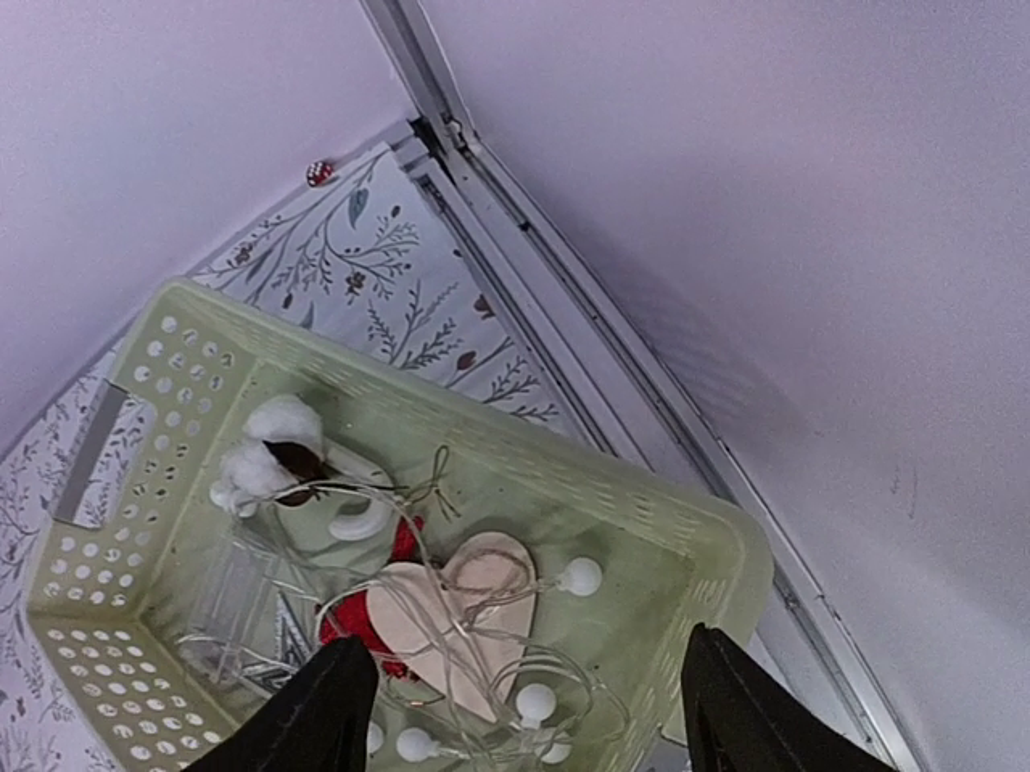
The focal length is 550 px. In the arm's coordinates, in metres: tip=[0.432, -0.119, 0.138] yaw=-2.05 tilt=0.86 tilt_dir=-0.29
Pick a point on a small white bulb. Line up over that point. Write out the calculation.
Small white bulb: pixel (416, 747)
Where the gripper would land: (593, 629)
Error right in the picture ≈ -0.082 m
Error up in the picture ≈ -0.057 m
Picture right, in the arm's axes = (cos(yaw), sin(yaw)) = (cos(-2.05), sin(-2.05)) = (-0.461, -0.887)
Picture up, in the arm's axes = (-sin(yaw), cos(yaw)) = (0.887, -0.461)
Move = error right · picture right + error up · picture up = -0.082 · (-0.461, -0.887) + (-0.057) · (0.887, -0.461) = (-0.013, 0.099) m
Goal = tip + move = (0.432, -0.119) + (-0.013, 0.099) = (0.419, -0.020) m
Distance to move = √((-0.013)² + 0.099²) = 0.100 m
Lined up to begin with (within 0.02 m)? 0.100 ≥ 0.02, so no
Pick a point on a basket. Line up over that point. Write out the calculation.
Basket: pixel (119, 586)
Where the gripper would land: (593, 629)
Error right in the picture ≈ -0.264 m
Error up in the picture ≈ 0.003 m
Picture right, in the arm's axes = (cos(yaw), sin(yaw)) = (cos(-2.05), sin(-2.05)) = (-0.461, -0.887)
Picture up, in the arm's axes = (-sin(yaw), cos(yaw)) = (0.887, -0.461)
Move = error right · picture right + error up · picture up = -0.264 · (-0.461, -0.887) + 0.003 · (0.887, -0.461) = (0.124, 0.233) m
Goal = tip + move = (0.432, -0.119) + (0.124, 0.233) = (0.556, 0.114) m
Distance to move = √(0.124² + 0.233²) = 0.264 m
Lined up to begin with (within 0.02 m)? 0.264 ≥ 0.02, so no
